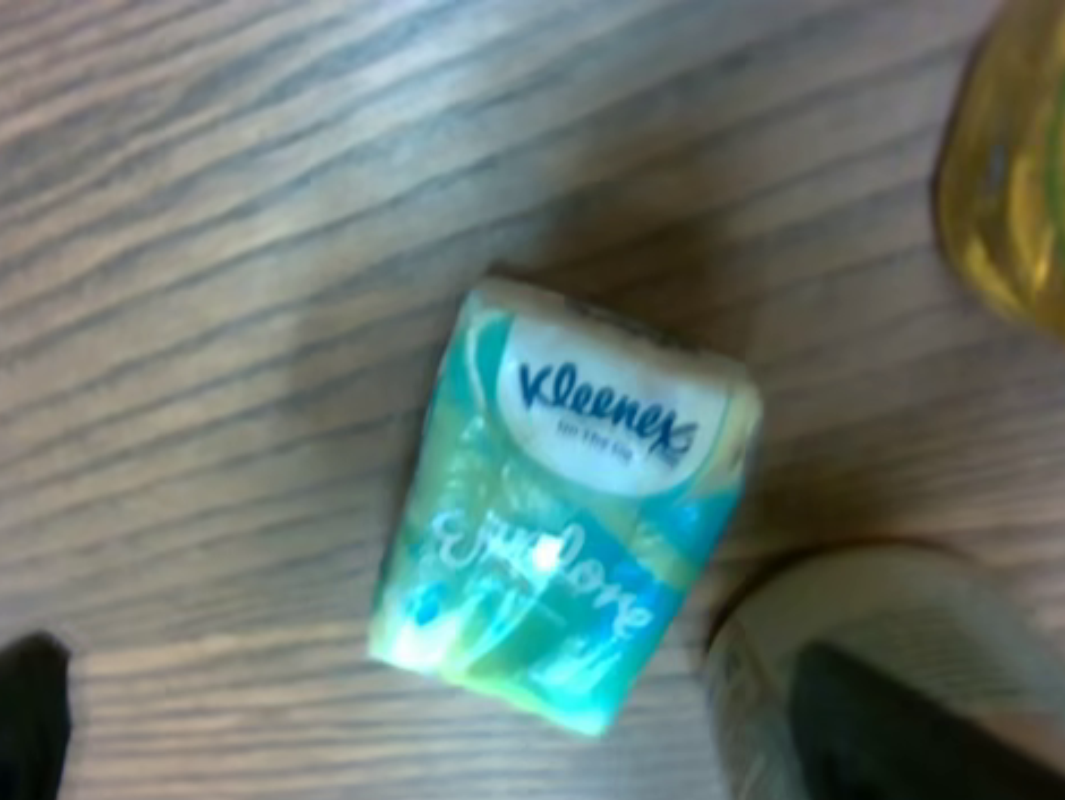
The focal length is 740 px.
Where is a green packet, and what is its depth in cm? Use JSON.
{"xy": [588, 420], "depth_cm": 11.9}
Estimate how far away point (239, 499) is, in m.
0.166
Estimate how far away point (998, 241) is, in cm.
11.0
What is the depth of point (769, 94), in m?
0.123
